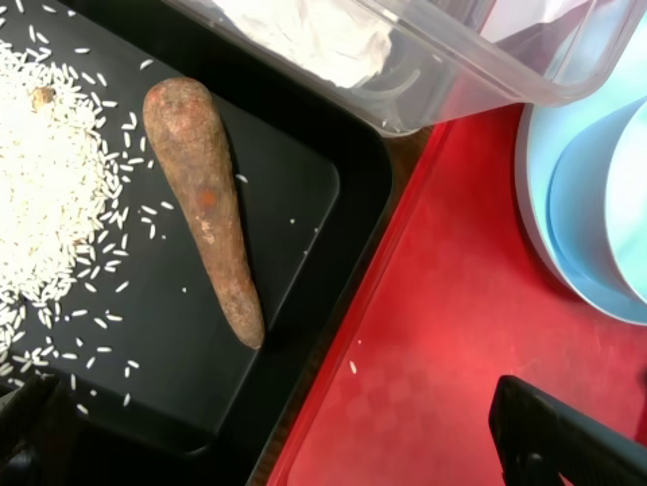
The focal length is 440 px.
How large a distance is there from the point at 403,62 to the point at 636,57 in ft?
0.635

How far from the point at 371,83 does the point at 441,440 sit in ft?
0.645

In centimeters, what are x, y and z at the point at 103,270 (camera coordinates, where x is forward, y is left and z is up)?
(19.2, 10.1, -1.3)

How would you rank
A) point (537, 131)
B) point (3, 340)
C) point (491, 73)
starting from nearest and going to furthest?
point (491, 73) < point (3, 340) < point (537, 131)

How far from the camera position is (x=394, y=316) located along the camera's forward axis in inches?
9.40

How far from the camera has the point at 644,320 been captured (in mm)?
277

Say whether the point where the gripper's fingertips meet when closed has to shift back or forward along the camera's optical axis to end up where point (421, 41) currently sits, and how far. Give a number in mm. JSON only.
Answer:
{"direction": "forward", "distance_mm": 40}

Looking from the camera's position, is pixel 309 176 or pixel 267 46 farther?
pixel 309 176

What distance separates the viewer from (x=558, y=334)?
27.3cm

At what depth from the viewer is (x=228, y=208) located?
0.610ft

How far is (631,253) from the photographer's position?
28.3cm

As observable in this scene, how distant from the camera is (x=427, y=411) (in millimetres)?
249

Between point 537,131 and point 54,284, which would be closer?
point 54,284

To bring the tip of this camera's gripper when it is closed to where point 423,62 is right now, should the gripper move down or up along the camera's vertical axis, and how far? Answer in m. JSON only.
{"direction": "up", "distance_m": 0.095}

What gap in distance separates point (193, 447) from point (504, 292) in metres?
0.189

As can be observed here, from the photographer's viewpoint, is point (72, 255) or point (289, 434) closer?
point (72, 255)

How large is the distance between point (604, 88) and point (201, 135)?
0.237m

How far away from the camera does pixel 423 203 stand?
241 mm

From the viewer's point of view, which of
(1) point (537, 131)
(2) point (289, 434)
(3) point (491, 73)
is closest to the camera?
(3) point (491, 73)

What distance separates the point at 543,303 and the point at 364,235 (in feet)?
0.461

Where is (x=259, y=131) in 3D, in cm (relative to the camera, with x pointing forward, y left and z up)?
(21.1, 3.1, 5.4)

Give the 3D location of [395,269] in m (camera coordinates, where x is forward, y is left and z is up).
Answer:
(0.237, -0.038, -0.014)

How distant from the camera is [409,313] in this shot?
242 millimetres

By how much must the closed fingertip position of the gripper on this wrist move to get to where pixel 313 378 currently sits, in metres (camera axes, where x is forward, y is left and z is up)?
(0.131, -0.004, -0.036)

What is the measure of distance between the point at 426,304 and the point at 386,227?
49 millimetres

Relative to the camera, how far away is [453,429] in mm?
255

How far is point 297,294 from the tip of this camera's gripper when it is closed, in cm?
12.1
